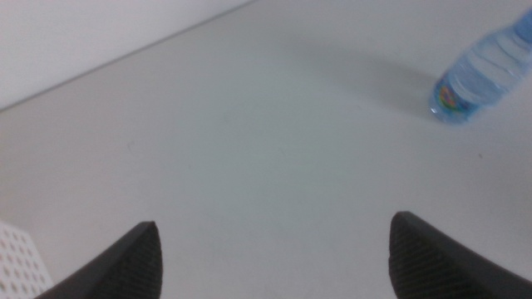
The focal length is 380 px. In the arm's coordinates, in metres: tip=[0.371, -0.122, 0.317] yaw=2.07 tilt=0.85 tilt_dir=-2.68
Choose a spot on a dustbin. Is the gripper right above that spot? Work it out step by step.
Dustbin: at (17, 253)
Going straight down, the gripper lands: below the picture
Offset right in the picture ~ -0.218 m
Offset up in the picture ~ 0.048 m
Picture right, in the arm's axes = (cos(yaw), sin(yaw)) = (cos(2.07), sin(2.07)) = (-0.479, 0.878)
Picture up, in the arm's axes = (-sin(yaw), cos(yaw)) = (-0.878, -0.479)
Move = offset right * picture right + offset up * picture up = -0.218 * (-0.479, 0.878) + 0.048 * (-0.878, -0.479) = (0.062, -0.214) m
Target = tip + move = (0.371, -0.122) + (0.062, -0.214) = (0.433, -0.336) m
Length of the move = sqrt(0.062**2 + (-0.214)**2) = 0.223 m
Lined up (within 0.02 m)? 0.223 >= 0.02, so no
